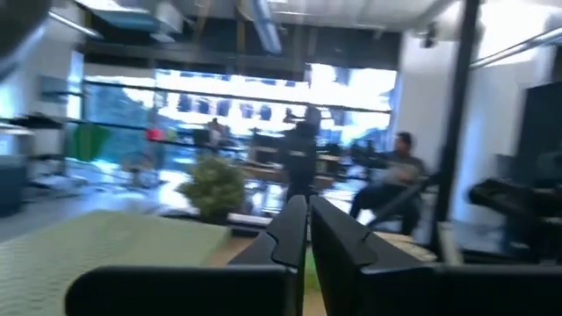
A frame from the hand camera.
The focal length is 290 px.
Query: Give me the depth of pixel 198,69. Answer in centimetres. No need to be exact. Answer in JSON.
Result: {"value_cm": 436}
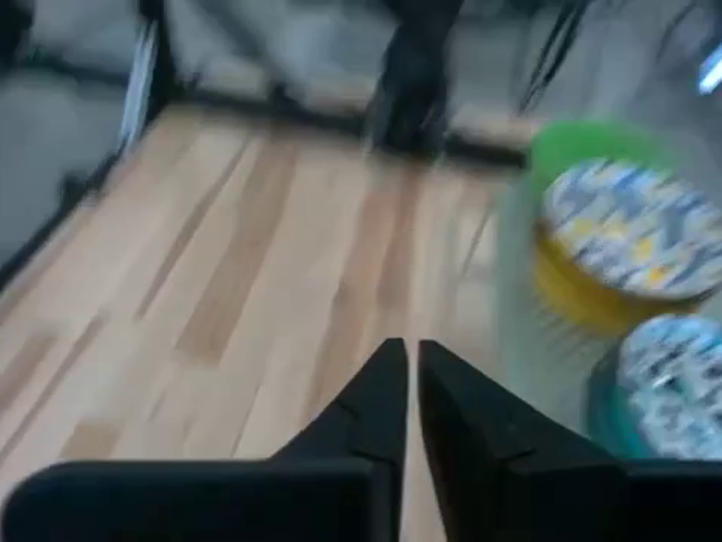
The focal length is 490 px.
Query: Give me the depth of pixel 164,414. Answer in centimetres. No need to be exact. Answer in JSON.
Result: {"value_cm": 41}
